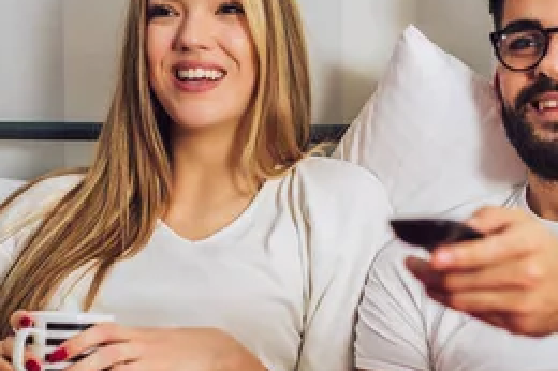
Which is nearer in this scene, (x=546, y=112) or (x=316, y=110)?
(x=546, y=112)

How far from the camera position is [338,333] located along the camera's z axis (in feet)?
5.32

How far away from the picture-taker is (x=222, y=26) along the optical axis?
1731 mm

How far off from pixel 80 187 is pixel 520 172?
0.63m

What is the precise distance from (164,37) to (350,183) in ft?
1.11

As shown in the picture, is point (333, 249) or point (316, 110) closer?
point (333, 249)

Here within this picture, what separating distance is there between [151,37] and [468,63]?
497 millimetres

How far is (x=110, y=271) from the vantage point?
1.68m

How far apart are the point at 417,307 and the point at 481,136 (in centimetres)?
29

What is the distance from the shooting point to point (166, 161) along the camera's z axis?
177 cm

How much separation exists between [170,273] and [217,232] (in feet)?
0.29

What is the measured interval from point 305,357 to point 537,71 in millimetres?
483

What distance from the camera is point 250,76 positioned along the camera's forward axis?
1738 millimetres

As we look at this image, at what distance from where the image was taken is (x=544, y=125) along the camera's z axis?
1.52m

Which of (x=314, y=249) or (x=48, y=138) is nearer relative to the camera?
(x=314, y=249)

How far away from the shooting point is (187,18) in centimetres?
173

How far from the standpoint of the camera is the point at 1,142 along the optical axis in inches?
83.6

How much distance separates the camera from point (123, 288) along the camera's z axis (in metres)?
1.67

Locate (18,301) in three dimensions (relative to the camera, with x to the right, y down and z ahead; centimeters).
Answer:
(-36, 16, 170)

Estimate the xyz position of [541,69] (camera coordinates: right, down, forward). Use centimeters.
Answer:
(32, -14, 151)

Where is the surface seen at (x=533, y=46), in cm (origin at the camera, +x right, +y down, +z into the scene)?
(32, -18, 154)
